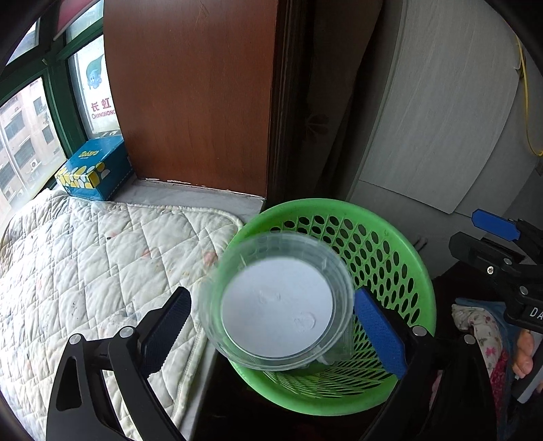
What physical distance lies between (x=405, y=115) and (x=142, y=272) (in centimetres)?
59.8

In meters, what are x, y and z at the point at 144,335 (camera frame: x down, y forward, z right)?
(0.044, 0.067, -0.053)

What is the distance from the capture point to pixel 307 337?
114mm

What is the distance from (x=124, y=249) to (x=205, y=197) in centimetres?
17.0

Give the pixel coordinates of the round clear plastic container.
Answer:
(276, 302)

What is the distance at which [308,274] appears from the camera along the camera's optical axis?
0.430 ft

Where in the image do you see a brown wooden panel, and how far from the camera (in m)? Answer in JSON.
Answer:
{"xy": [189, 91], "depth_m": 0.227}

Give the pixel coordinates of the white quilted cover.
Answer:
(84, 264)

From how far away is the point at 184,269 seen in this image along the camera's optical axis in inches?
10.34

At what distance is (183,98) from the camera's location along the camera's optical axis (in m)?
0.238

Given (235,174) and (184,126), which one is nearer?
(184,126)

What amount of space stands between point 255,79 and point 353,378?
409 millimetres

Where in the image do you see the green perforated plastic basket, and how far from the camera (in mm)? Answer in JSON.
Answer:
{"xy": [400, 268], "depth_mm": 258}

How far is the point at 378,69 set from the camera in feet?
1.105

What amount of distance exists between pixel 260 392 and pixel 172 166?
0.375 metres

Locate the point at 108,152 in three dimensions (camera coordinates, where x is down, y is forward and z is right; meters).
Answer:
(-0.168, 0.320, -0.345)

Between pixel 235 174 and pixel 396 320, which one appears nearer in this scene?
pixel 396 320

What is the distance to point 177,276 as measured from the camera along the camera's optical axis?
25.6 centimetres

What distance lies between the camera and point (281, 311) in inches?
4.83

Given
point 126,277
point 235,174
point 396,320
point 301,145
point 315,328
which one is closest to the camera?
point 396,320

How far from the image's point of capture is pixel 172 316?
90 millimetres

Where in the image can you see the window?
(24, 135)
